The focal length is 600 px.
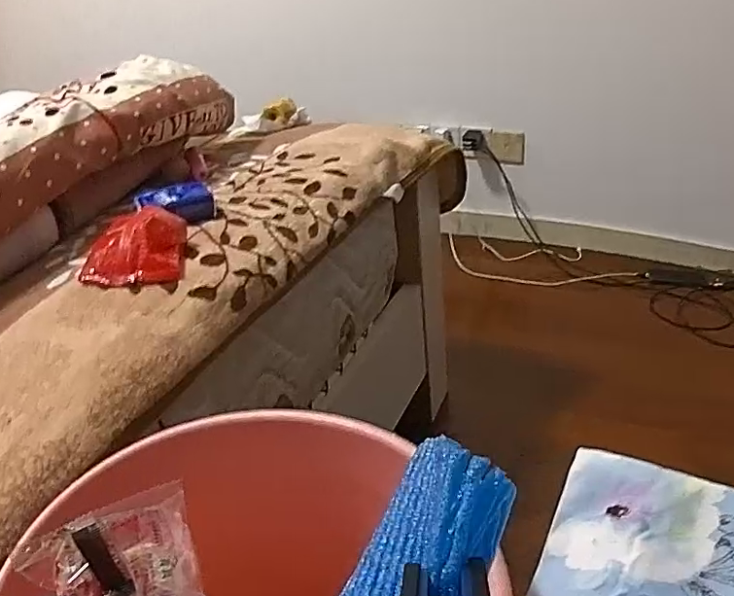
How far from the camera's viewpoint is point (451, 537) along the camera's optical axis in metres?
0.120

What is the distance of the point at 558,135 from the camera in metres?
1.518

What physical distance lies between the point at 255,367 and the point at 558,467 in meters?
0.634

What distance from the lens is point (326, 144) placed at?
80.2cm

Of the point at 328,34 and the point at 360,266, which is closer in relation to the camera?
the point at 360,266

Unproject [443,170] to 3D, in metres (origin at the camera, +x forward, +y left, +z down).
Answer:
(0.886, -0.110, -0.194)

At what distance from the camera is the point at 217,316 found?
0.480m

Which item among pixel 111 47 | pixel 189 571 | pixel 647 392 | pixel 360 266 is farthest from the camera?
pixel 111 47

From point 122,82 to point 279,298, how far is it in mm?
367

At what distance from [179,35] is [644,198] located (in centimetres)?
155.4

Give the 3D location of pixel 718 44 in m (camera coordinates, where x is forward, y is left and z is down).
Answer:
(1.212, -0.822, -0.684)

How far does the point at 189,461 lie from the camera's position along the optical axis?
287mm

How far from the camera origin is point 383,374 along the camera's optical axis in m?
0.832

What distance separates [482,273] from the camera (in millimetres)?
1560

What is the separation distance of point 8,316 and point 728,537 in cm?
55.4

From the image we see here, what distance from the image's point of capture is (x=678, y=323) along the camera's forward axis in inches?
50.00

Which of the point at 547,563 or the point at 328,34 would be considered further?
the point at 328,34

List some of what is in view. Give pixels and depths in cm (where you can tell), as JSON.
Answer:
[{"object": "pink bucket", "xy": [257, 472], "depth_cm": 28.9}, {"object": "blue packet", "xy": [174, 196], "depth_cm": 58.4}, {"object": "red packet", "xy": [135, 250], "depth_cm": 49.8}, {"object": "blue foam net sleeve", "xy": [422, 549]}]
